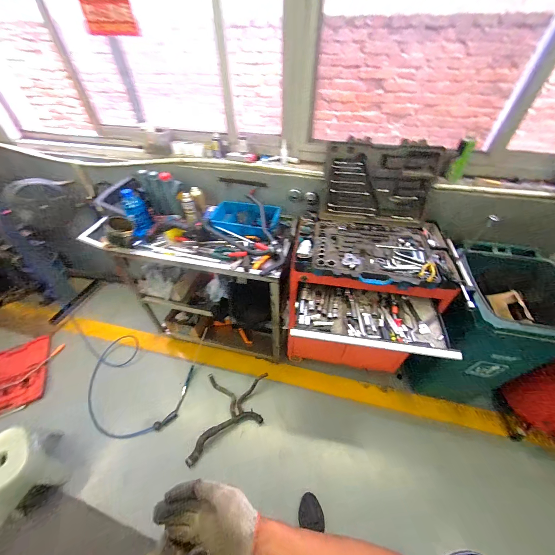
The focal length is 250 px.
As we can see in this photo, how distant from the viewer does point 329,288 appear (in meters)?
1.098

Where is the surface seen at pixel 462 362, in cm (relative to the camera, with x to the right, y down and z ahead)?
(112.0, 51.3, 149.1)

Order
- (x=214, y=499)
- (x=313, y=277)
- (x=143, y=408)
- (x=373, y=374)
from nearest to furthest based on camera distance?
(x=214, y=499) → (x=313, y=277) → (x=143, y=408) → (x=373, y=374)

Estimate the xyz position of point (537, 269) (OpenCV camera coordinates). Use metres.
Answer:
(1.262, -0.036, 1.199)

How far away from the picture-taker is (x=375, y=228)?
47.69 inches

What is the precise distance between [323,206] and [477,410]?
64.69 inches

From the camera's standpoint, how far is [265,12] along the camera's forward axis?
164.8cm

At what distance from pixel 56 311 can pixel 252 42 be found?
2584 millimetres

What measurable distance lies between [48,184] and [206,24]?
1.494 metres

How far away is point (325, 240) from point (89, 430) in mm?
1687

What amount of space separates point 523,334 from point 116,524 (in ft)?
7.003

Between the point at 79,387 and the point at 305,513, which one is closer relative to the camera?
the point at 305,513

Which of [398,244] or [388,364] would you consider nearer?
[398,244]

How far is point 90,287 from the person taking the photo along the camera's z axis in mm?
2263

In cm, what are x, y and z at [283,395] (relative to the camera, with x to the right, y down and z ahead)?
(3.5, 74.4, 156.1)

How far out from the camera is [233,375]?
1621 millimetres

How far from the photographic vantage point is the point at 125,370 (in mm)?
1638

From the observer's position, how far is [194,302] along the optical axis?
1.510 m

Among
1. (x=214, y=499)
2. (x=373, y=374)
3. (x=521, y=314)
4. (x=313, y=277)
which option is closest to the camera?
(x=214, y=499)

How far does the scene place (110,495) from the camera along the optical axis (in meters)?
1.293

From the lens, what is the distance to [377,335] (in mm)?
964

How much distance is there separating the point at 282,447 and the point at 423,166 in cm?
164.0
